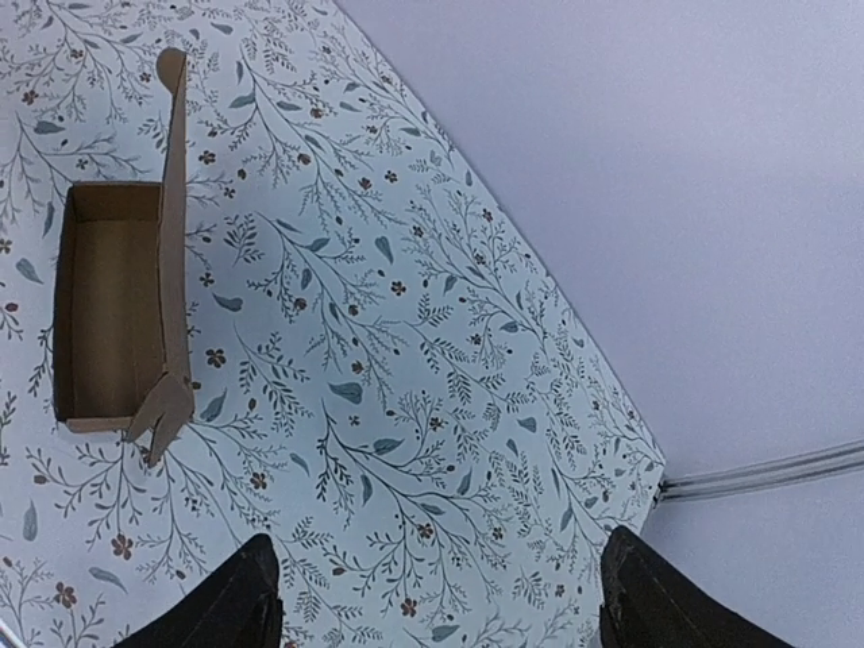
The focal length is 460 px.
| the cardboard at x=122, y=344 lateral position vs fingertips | Left: 241 mm. |
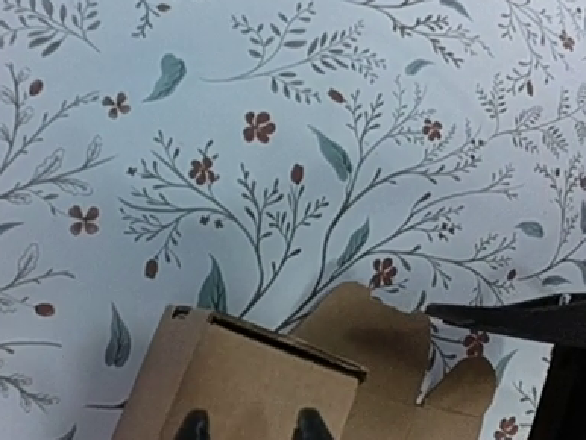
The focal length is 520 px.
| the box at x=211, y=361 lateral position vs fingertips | Left: 11 mm. |
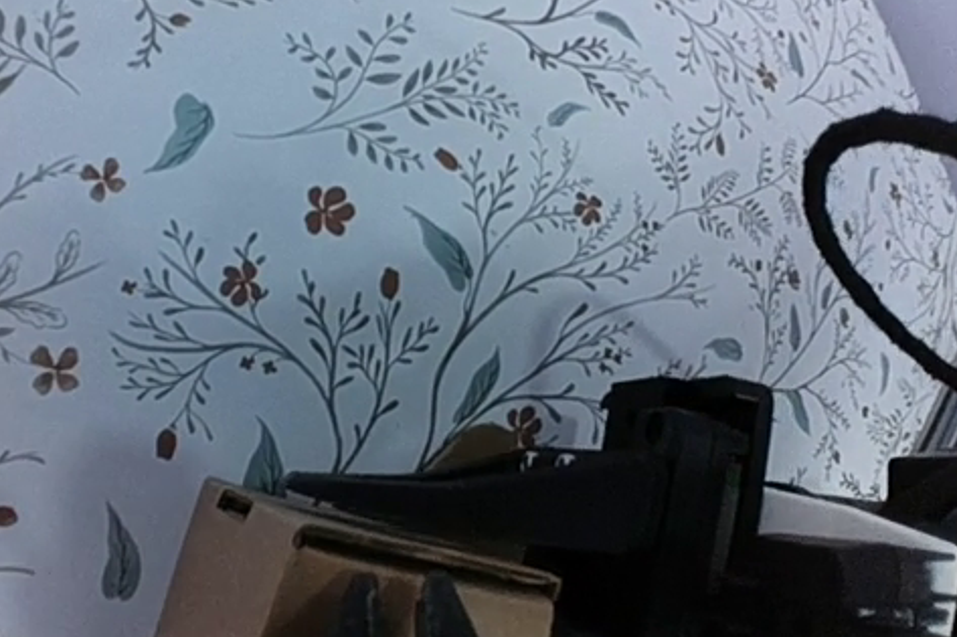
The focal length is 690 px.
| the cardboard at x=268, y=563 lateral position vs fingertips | Left: 21 mm. |
